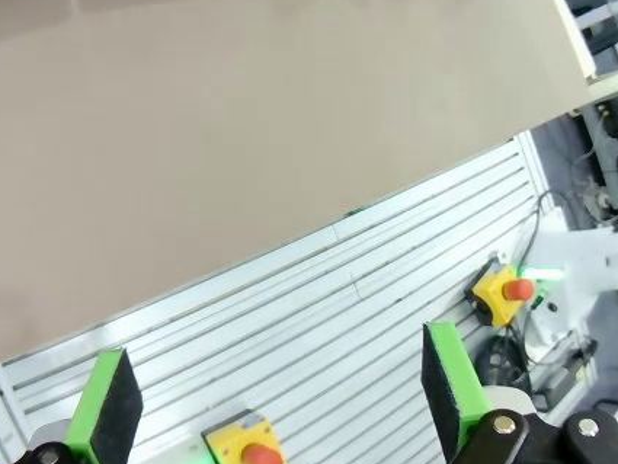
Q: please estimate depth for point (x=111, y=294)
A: 0.452m
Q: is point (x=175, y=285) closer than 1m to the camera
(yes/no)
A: yes
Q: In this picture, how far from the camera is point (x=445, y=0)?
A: 0.725m
